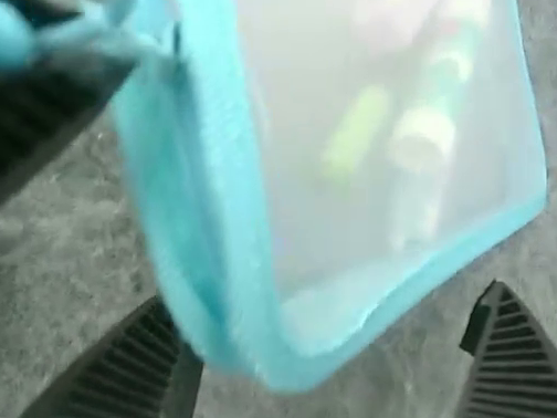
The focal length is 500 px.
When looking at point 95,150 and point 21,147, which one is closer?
point 21,147

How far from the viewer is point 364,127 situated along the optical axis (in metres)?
0.203

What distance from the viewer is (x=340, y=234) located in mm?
193

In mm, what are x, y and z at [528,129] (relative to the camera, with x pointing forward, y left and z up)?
(236, -118, 37)

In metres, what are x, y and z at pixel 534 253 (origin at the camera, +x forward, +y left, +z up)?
(0.241, -0.122, -0.021)

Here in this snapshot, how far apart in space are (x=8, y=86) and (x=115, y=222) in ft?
0.359

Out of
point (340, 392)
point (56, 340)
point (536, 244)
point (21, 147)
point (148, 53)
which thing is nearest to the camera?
point (21, 147)

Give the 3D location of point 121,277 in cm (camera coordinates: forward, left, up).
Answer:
(18.8, 5.9, -2.6)

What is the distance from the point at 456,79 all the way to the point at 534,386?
0.161 m

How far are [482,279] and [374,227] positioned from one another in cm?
6.8

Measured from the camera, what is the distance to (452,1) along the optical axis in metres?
0.226

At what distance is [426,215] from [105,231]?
129 mm

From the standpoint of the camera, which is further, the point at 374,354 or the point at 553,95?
the point at 553,95

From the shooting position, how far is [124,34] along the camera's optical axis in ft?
0.332

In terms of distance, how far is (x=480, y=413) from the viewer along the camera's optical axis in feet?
0.284

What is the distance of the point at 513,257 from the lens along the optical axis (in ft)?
0.779

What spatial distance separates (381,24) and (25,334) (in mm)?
184

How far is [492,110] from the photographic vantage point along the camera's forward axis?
226 mm

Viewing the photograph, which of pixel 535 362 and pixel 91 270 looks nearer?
pixel 535 362

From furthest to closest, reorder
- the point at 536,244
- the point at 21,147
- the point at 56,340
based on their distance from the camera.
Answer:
the point at 536,244, the point at 56,340, the point at 21,147

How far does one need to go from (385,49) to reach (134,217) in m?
0.125

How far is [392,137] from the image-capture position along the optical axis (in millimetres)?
208

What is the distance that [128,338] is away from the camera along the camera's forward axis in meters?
0.098
